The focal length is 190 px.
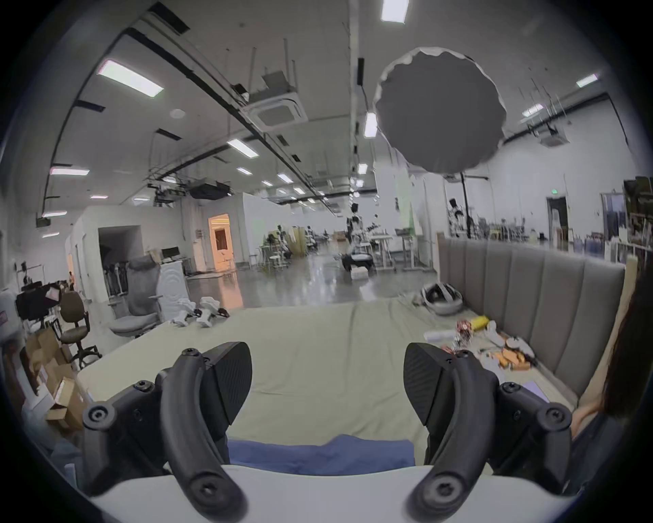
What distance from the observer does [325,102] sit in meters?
4.822

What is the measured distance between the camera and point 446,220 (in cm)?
243.9

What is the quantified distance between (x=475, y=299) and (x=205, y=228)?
8704 mm

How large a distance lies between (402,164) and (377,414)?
6.838 meters

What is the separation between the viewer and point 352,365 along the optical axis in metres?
0.617

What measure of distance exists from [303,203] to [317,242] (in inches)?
73.54

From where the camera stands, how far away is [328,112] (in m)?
5.368

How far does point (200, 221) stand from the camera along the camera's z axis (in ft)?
22.930

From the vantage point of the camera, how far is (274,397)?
48.2 cm

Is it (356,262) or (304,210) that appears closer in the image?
(356,262)

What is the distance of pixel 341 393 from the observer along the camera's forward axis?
488 millimetres

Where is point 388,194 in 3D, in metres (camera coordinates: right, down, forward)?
(2.045, -2.224, 5.910)

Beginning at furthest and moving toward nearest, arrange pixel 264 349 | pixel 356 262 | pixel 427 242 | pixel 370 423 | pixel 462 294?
pixel 356 262 > pixel 427 242 > pixel 462 294 > pixel 264 349 > pixel 370 423

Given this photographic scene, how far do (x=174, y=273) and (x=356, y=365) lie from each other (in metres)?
2.962

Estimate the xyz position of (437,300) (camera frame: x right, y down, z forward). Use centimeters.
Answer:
(58.6, 20.1, 90.4)

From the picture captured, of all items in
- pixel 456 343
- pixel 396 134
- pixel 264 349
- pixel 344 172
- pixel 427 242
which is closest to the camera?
pixel 456 343

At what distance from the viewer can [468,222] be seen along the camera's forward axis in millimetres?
1256

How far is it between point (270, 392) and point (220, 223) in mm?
8173

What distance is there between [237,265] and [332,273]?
4553 millimetres

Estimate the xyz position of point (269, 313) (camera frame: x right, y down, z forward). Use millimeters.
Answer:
(-373, 338, 1203)

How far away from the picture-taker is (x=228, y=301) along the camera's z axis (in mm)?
3319

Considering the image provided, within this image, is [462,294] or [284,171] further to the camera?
[284,171]

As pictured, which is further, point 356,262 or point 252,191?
point 252,191
